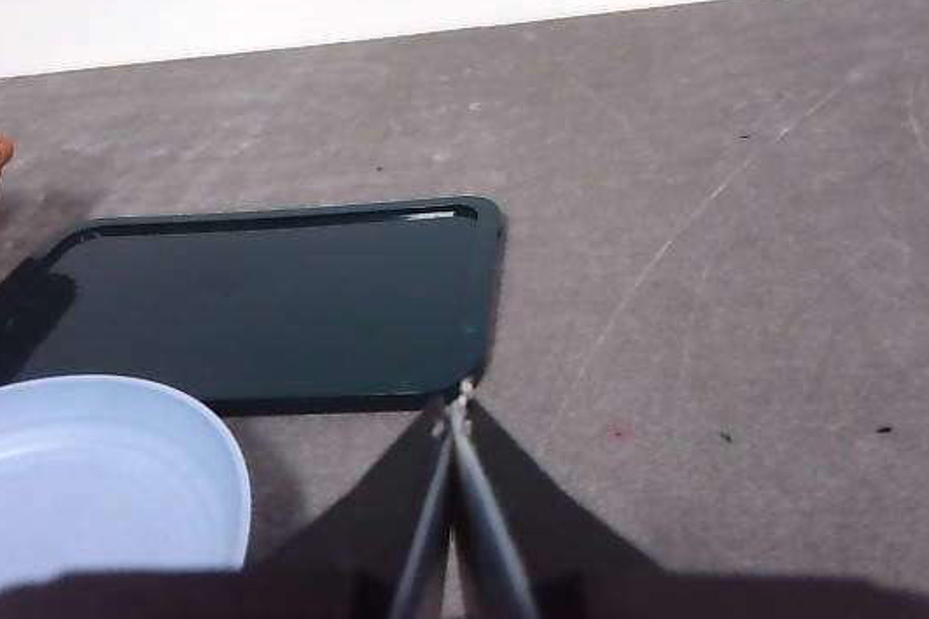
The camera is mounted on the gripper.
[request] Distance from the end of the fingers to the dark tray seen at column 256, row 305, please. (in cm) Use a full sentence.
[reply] The dark tray is located 27.3 cm from the end effector's fingertips.
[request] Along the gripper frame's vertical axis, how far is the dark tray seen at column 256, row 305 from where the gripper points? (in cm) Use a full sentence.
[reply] For the arm to point straight at the dark tray seen at column 256, row 305, its up/down shift in gripper coordinates is 8.6 cm down.
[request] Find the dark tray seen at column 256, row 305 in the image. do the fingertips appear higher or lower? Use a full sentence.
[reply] In the image, the fingertips appear lower than the dark tray seen at column 256, row 305.
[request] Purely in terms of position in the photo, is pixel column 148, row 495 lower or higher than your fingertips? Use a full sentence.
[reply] Pixel column 148, row 495 is lower in the photo.
